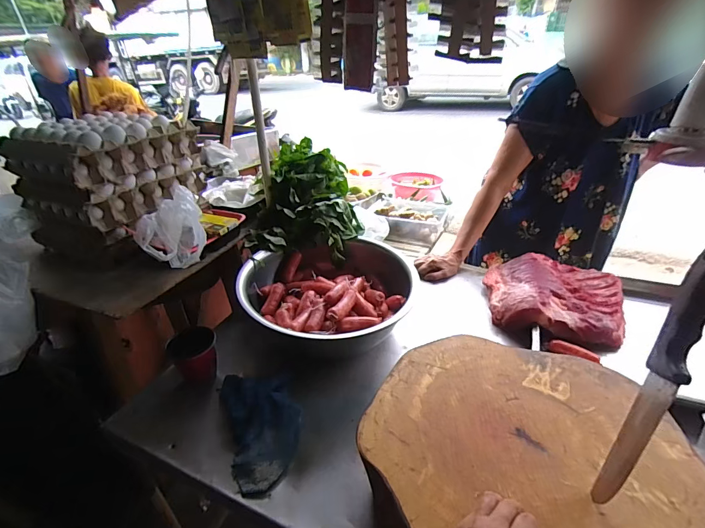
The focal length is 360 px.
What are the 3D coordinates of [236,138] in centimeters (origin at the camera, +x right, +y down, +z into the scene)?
(-44.3, -47.7, 138.6)

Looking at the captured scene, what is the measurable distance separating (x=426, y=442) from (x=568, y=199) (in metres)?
0.837

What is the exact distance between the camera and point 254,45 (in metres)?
0.736

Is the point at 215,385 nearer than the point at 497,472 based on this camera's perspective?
No

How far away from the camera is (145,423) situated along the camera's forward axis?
23.99 inches

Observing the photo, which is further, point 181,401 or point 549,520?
point 181,401

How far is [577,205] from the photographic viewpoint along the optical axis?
1.026 meters

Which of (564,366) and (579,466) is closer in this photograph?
(579,466)

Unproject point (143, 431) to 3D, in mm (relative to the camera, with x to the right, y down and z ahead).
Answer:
(-343, 275, 599)

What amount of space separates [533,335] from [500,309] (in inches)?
3.76

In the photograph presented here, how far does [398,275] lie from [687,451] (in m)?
0.545

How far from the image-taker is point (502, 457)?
1.539ft

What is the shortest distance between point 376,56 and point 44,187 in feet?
2.386

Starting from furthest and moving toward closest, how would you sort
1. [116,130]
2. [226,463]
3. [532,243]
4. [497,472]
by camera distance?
[532,243] > [116,130] > [226,463] > [497,472]

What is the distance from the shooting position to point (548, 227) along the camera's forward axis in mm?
1058

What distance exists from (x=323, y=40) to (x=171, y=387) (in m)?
0.682

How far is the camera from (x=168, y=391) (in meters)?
0.647

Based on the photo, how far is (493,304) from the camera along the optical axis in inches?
32.51

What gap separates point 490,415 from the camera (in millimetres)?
521

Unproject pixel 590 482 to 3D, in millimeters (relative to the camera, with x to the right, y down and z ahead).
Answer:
(287, 264, 440)

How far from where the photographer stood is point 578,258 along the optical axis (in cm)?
110.6

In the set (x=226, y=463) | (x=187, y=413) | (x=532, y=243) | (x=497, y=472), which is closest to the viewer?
(x=497, y=472)

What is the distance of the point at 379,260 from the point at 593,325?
1.520ft
